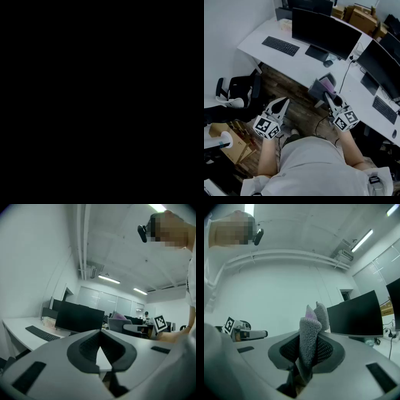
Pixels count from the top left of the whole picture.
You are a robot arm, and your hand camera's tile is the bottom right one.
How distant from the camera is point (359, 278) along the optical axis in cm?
177.9

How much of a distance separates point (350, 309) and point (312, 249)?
2.585 meters

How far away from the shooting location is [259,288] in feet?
4.190

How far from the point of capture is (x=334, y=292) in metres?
1.759

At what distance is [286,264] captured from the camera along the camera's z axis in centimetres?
171.3

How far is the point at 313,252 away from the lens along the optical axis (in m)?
1.904

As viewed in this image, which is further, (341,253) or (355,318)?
(341,253)

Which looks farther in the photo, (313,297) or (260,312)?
(313,297)

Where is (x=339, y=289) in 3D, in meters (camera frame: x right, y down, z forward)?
(1.425, -0.473, 1.881)

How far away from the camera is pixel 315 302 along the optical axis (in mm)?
1486

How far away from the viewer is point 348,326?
404 mm

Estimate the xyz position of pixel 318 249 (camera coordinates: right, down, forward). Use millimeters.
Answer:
(631, -2186, 1855)

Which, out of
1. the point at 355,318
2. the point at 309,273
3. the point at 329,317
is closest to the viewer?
the point at 355,318

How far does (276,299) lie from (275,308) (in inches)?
7.76

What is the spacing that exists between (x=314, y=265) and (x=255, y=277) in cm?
204.5

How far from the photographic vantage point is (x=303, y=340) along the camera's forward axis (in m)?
0.077

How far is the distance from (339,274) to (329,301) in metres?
1.723
